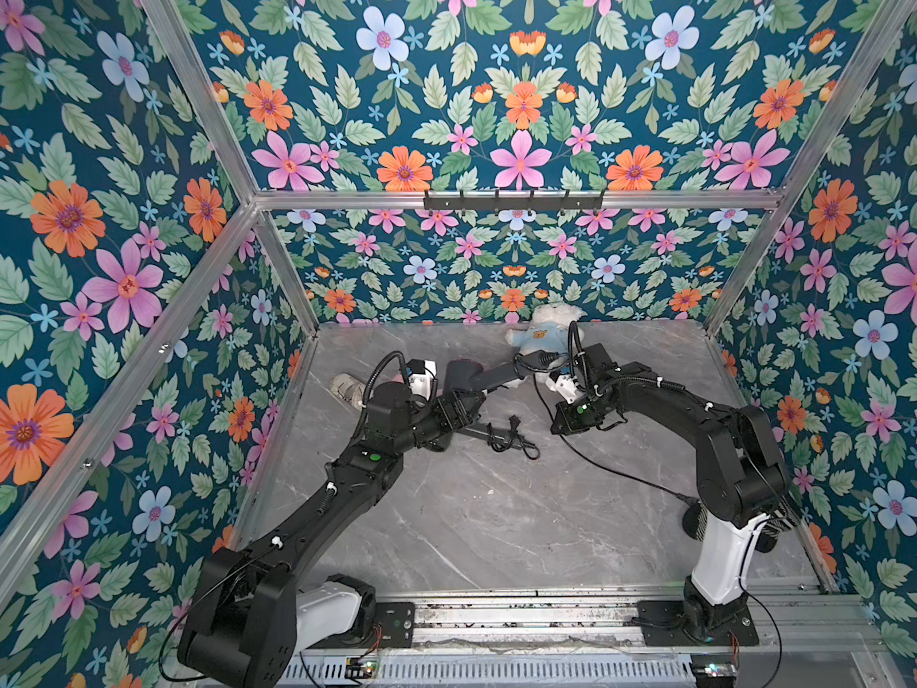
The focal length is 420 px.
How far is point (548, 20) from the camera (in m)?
0.706
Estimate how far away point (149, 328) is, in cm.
68.5
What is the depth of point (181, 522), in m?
0.769
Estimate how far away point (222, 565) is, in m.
0.422
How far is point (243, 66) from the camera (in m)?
0.764
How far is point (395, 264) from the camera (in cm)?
110.8
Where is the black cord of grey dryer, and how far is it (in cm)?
(531, 451), 96.1 cm
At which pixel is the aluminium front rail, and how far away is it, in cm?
(847, 624), 76.5 cm
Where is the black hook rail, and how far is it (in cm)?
(496, 204), 92.2 cm
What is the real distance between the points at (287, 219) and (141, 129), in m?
0.330
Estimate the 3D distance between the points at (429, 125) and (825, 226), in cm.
82.8
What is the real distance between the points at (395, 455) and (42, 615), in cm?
46.8
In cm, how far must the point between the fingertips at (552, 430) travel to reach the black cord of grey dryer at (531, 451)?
7.0
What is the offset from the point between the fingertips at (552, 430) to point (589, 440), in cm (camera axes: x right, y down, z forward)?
9.5, 3.2, 4.8
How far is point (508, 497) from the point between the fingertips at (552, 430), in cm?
17.7
